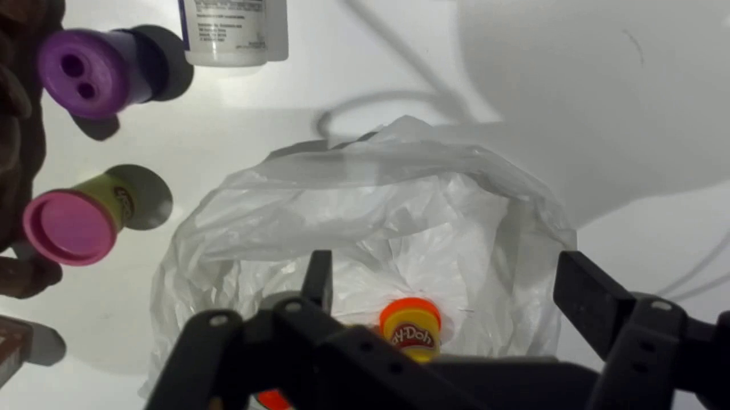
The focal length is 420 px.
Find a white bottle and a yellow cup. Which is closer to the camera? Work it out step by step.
White bottle: at (226, 31), depth ≈ 22.5 cm
Yellow cup: at (411, 328), depth ≈ 31.6 cm
Comparison: 22.5 < 31.6
Answer: white bottle
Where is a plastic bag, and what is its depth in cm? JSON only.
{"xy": [273, 210], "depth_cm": 26.9}
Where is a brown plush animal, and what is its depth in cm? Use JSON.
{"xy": [28, 145], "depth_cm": 28.6}
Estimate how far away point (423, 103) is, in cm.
28.8
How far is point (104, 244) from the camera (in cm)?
26.0
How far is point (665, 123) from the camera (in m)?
0.301
